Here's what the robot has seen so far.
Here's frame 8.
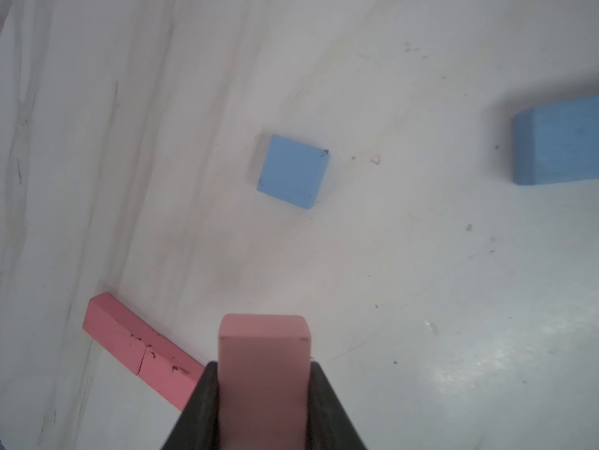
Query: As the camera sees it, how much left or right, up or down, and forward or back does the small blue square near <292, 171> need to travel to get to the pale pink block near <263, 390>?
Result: Left 1 cm, down 7 cm and back 6 cm
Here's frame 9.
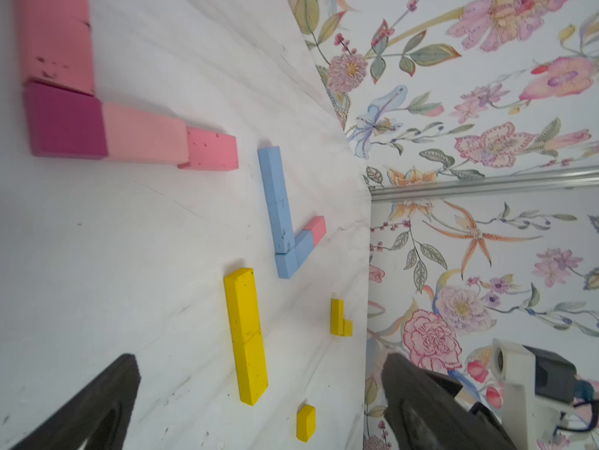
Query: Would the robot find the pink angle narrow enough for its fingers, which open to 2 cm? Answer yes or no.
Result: No
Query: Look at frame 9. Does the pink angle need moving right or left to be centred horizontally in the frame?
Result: Right
